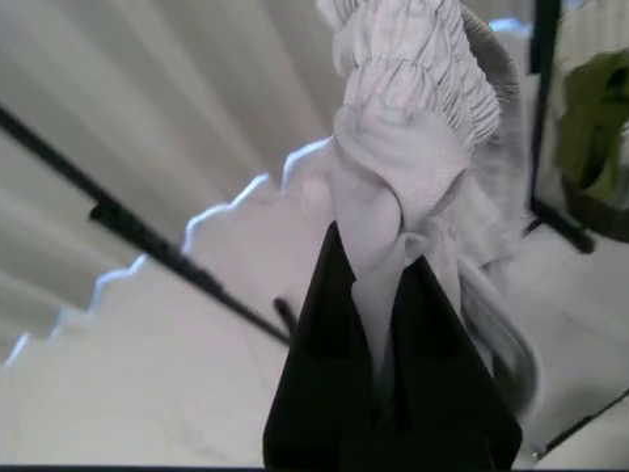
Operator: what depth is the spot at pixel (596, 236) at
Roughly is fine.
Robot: Approximately 102 cm
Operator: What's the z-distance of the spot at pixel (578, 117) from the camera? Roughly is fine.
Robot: Approximately 71 cm
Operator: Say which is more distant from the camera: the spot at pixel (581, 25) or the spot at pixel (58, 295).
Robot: The spot at pixel (58, 295)
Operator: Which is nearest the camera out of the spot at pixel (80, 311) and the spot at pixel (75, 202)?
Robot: The spot at pixel (75, 202)
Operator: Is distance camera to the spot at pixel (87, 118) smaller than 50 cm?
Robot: No
